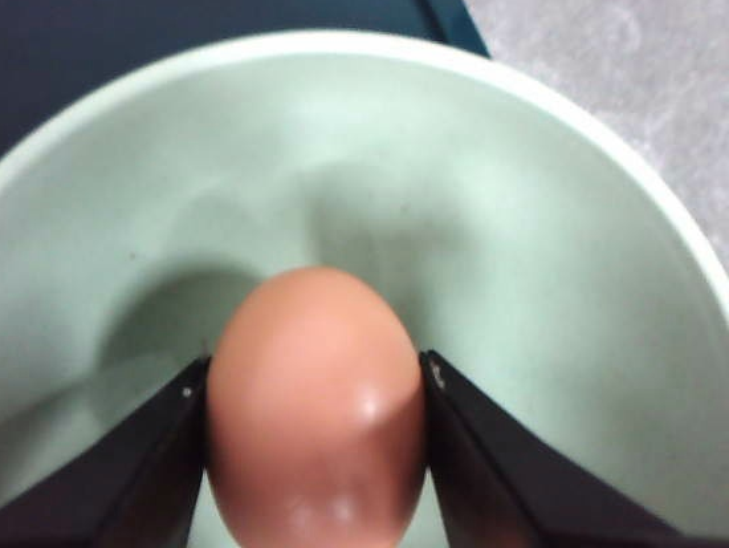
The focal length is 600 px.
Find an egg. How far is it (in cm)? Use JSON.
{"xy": [318, 409], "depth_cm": 9.5}
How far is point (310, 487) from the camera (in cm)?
9.3
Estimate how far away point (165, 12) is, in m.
0.153
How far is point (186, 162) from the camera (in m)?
0.111
